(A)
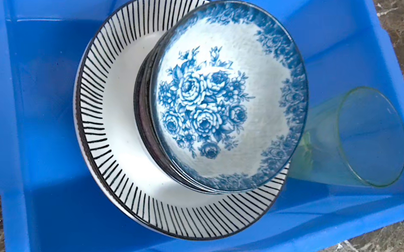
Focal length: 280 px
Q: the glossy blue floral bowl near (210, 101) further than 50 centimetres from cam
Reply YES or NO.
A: NO
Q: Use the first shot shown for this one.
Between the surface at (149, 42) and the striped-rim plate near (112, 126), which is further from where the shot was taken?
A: the surface at (149, 42)
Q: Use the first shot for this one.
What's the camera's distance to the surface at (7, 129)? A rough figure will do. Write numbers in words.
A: fourteen centimetres
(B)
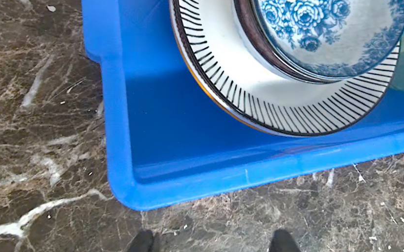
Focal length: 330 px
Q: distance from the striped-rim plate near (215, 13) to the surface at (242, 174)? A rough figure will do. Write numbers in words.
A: thirteen centimetres
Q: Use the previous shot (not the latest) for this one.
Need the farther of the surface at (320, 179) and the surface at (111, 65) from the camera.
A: the surface at (320, 179)
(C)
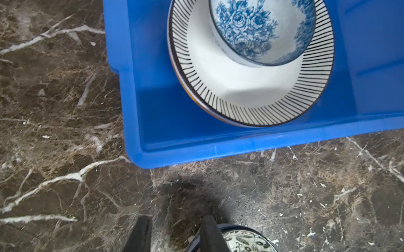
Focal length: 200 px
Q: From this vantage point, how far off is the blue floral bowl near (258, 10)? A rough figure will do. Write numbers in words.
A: twenty-five centimetres
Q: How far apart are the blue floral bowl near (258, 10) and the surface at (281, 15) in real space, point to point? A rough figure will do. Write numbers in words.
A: three centimetres
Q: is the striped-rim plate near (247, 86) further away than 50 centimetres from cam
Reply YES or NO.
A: NO
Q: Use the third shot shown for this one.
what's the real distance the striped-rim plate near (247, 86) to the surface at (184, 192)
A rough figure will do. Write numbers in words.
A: fifteen centimetres
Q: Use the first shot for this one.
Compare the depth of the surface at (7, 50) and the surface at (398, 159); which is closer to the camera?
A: the surface at (7, 50)
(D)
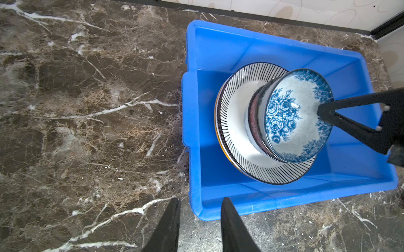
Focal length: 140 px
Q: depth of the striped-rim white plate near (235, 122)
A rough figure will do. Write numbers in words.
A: twenty-six centimetres
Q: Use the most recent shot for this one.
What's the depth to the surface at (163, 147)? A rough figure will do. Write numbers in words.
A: twenty-five centimetres
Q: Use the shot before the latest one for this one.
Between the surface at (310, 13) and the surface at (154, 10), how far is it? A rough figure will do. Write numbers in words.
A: eighteen centimetres
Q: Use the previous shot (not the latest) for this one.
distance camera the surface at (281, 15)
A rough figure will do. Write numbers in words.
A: twenty-four centimetres
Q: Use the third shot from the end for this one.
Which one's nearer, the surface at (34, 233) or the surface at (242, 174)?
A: the surface at (242, 174)
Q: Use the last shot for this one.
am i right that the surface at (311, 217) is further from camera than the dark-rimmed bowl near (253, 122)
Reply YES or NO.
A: YES
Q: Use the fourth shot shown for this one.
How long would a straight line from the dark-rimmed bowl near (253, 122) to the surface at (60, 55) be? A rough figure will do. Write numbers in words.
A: thirty-three centimetres
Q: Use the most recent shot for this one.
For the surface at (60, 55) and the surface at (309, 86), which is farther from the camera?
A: the surface at (60, 55)
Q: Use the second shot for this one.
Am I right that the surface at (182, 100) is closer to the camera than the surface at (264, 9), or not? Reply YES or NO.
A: NO
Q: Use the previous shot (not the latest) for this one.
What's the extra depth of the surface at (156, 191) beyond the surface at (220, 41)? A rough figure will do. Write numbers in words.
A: five centimetres
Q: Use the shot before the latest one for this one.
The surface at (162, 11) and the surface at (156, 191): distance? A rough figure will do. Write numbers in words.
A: twenty-two centimetres
